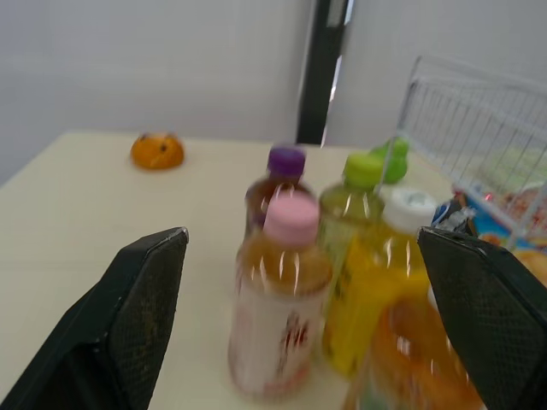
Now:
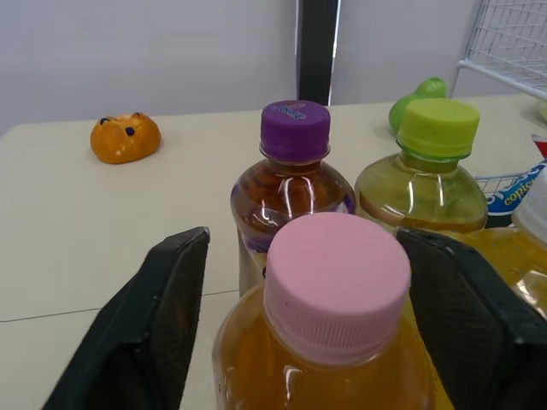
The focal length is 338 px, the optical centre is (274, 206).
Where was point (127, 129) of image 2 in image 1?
[161, 146]
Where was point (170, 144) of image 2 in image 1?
[192, 162]
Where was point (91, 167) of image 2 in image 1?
[130, 172]
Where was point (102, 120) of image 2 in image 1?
[143, 138]
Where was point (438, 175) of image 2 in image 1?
[364, 195]
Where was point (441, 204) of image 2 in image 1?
[362, 210]
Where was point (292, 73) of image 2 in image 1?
[295, 112]
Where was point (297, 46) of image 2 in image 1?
[301, 91]
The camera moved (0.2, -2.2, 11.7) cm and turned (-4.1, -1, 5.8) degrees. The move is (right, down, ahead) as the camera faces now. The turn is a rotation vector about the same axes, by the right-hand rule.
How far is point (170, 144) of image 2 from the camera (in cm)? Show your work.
Same point in image 1: (192, 162)
Lens distortion: small
With the camera's turn undone = (192, 162) rotated by (4.1, 1, -5.8) degrees = (192, 146)
Disparity in x = 192 − 170 = 22 px
Pixels from centre = 192 − 274 = -82 px
Depth = (focal length × move right − pixels from centre × move ahead) ÷ disparity = (338 × 0.2 − (-82) × 11.7) ÷ 22 = (67.6 − (-959.4)) ÷ 22 = 1027 ÷ 22 = 46.7 cm
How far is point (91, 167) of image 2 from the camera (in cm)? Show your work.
Same point in image 1: (130, 172)
Lens distortion: small
With the camera's turn undone = (130, 172) rotated by (4.1, 1, -5.8) degrees = (132, 162)
Disparity in x = 132 − 91 = 41 px
Pixels from centre = 132 − 274 = -142 px
Depth = (focal length × move right − pixels from centre × move ahead) ÷ disparity = (338 × 0.2 − (-142) × 11.7) ÷ 41 = (67.6 − (-1661.4)) ÷ 41 = 1729 ÷ 41 = 42.2 cm
